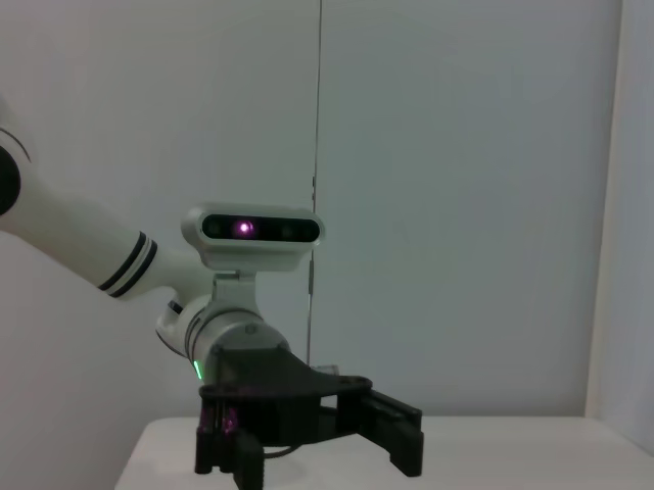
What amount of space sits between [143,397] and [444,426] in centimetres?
34.9

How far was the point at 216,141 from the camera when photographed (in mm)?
683

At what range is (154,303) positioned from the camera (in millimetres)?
699

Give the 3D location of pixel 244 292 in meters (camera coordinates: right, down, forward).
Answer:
(-0.057, 0.029, 0.396)

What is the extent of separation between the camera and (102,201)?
677mm

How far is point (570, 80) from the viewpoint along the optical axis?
0.724 metres

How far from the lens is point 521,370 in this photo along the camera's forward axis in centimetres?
76.7

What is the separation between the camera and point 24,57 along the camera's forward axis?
0.649 metres

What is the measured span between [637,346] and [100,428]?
61.0 centimetres

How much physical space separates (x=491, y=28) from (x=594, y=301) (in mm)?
350

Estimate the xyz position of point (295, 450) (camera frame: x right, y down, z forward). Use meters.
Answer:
(-0.040, 0.212, 0.645)

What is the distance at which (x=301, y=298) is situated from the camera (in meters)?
0.720

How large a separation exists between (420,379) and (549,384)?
164 millimetres

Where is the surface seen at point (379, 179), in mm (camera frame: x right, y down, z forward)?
(53, -78, 711)

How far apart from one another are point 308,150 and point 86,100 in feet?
0.788

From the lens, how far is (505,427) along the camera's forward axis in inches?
28.94

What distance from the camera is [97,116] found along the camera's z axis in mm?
665

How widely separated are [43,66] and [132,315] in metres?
0.281
